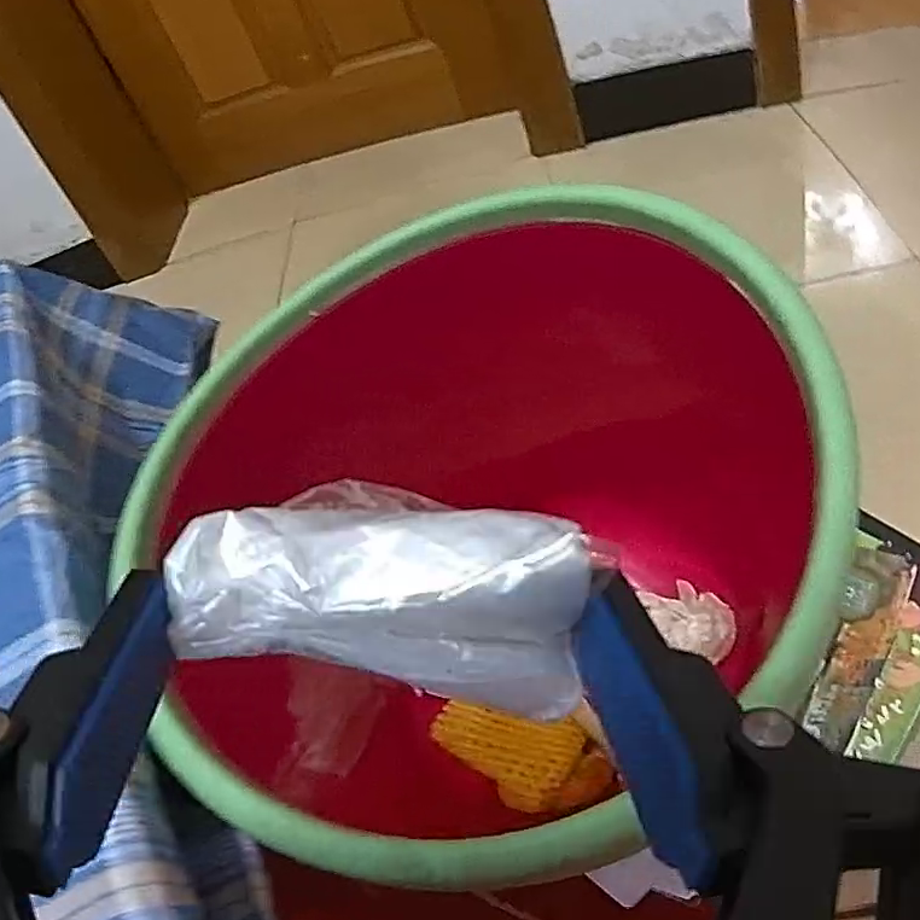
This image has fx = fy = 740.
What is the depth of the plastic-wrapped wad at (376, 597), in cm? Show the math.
Real span ≈ 2.7 cm
Opposite edges: (369, 672), (385, 503)
Span in pixels = √((385 - 369)² + (672 - 503)²) = 170 px
Depth = focal length · real span / span in pixels = 740 · 2.7 / 170 = 11.8 cm
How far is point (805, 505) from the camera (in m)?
0.19
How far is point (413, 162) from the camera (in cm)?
142.0
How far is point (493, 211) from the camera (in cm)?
28.4
